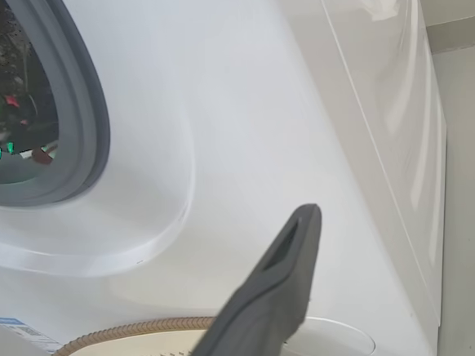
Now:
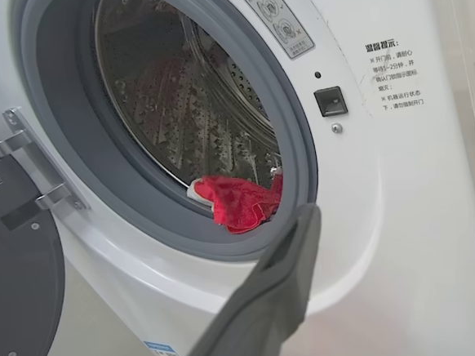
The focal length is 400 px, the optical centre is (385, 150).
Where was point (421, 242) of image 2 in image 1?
[249, 142]
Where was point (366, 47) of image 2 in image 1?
out of view
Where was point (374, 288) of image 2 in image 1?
[212, 216]
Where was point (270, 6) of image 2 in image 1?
out of view
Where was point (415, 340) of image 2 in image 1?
hidden
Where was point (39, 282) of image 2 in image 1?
out of view
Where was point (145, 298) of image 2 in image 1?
out of view
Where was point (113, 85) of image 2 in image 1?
out of view
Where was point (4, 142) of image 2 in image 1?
out of view
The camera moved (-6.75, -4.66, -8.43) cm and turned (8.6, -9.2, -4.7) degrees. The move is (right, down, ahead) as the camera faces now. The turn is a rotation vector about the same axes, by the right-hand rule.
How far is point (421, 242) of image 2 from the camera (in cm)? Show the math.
In image 1: (249, 142)
Lens distortion: small
Corrected for the turn = (249, 142) rotated by (-8.6, 9.2, 4.7) degrees = (316, 193)
Shift in x = 316 - 421 = -105 px
Pixels from centre = 316 - 385 = -69 px
Depth = (focal length × move right - pixels from centre × move ahead) / shift = (400 × (-6.75) - (-69) × (-8.43)) / (-105) = (-2700 - 581.67) / (-105) = -3281.67 / (-105) = 31.3 cm
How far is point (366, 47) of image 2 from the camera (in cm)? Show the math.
In image 1: out of view, so can't triangulate
Depth ≈ 24.0 cm
